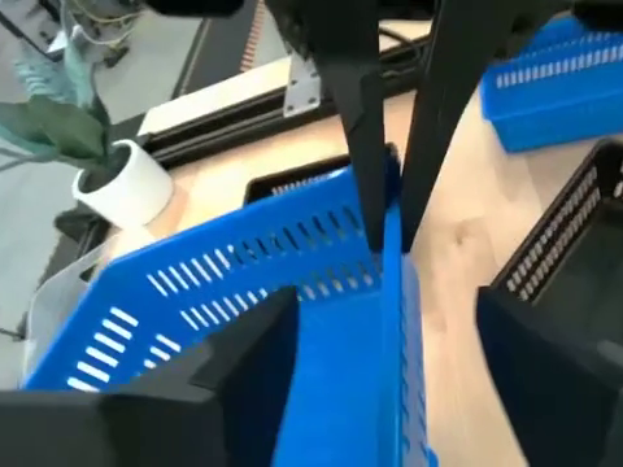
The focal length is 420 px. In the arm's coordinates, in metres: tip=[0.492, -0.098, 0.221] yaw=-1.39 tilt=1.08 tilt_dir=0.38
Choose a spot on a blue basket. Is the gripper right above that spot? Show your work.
Blue basket: pixel (591, 104)
Going straight down, the gripper lands at: (397, 324)
Error right in the image ~ 0.141 m
Error up in the image ~ 0.248 m
Image right, in the arm's axes = (cos(yaw), sin(yaw)) = (cos(-1.39), sin(-1.39)) = (0.180, -0.984)
Image up, in the arm's axes = (-sin(yaw), cos(yaw)) = (0.984, 0.180)
Move = error right * image right + error up * image up = 0.141 * (0.180, -0.984) + 0.248 * (0.984, 0.180) = (0.269, -0.094) m
New position = tip + move = (0.492, -0.098) + (0.269, -0.094) = (0.761, -0.192) m
Length of the move = sqrt(0.269**2 + (-0.094)**2) = 0.285 m
Lined up (within 0.02 m)? 0.285 >= 0.02, so no
